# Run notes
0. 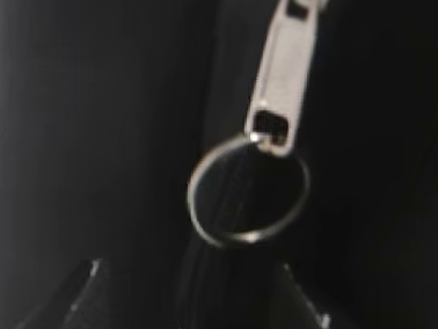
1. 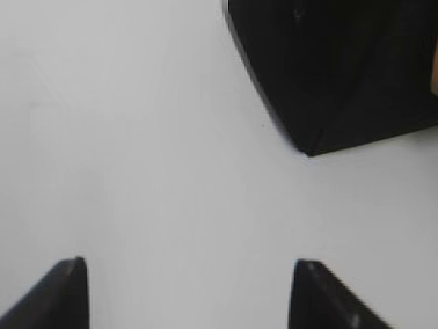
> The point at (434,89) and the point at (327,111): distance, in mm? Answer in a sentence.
The vector from the point at (434,89) to the point at (327,111) has a length of 84 millimeters.
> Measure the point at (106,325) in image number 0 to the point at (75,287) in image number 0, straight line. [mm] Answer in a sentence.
The actual distance between the point at (106,325) in image number 0 and the point at (75,287) in image number 0 is close to 16 millimeters.
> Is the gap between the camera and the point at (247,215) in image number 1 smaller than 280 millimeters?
No.
